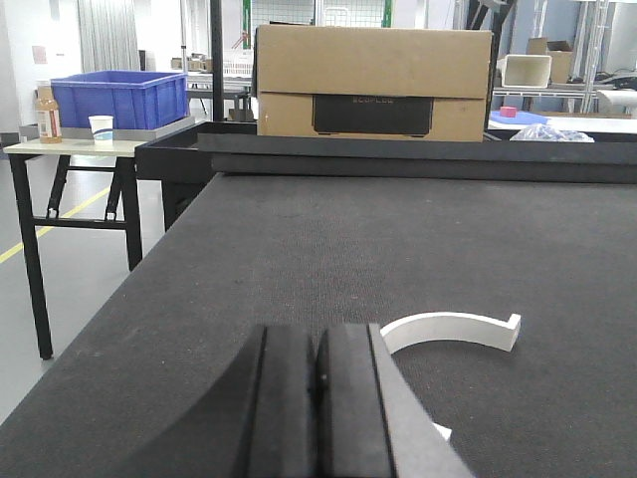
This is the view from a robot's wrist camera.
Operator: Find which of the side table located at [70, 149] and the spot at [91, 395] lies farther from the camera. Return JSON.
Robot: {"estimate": "side table located at [70, 149]"}
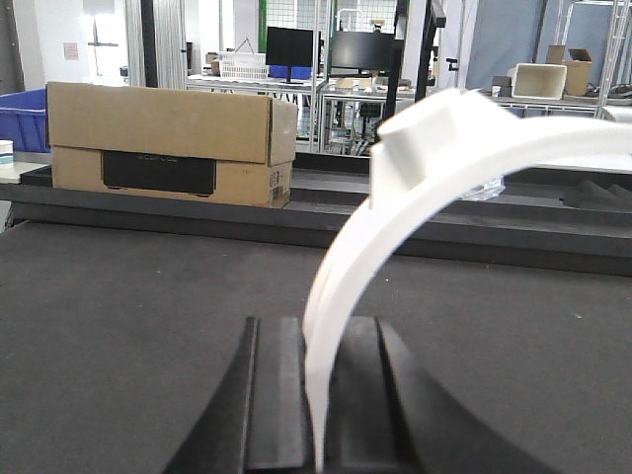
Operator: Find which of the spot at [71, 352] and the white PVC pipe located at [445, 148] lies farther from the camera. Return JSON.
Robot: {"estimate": "spot at [71, 352]"}
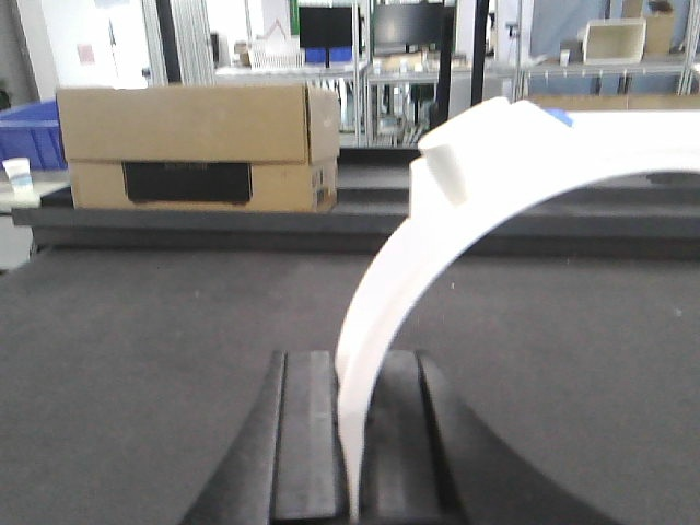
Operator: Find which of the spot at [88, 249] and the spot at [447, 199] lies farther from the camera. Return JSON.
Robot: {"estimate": "spot at [88, 249]"}
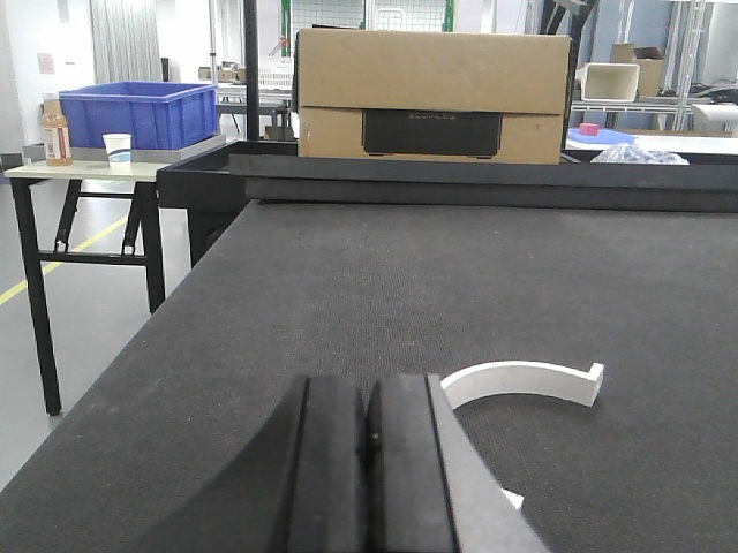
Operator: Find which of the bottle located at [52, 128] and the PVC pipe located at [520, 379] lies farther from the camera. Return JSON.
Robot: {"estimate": "bottle"}
